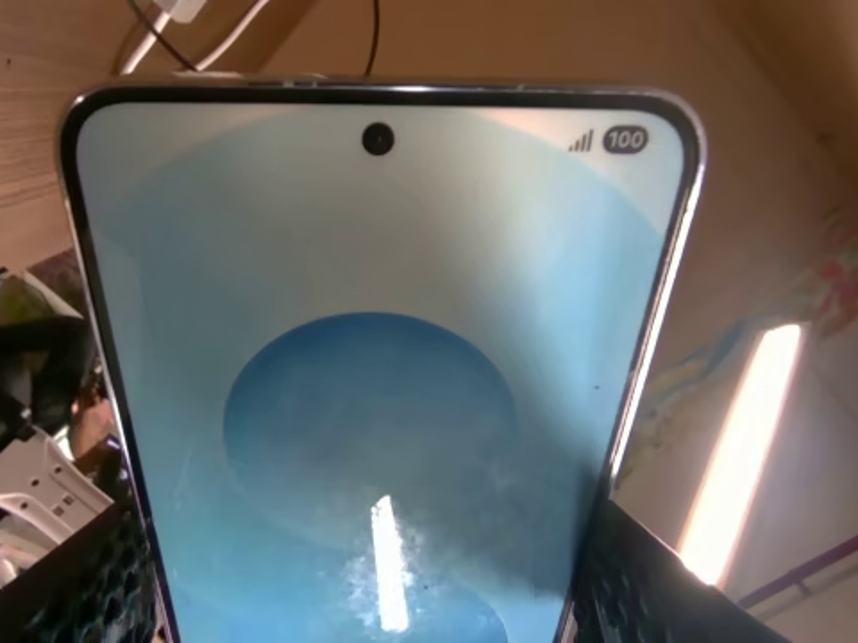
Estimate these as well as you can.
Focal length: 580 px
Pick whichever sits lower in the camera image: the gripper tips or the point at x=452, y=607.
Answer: the point at x=452, y=607
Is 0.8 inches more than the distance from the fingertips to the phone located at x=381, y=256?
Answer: nope
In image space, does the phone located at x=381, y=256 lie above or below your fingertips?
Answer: above
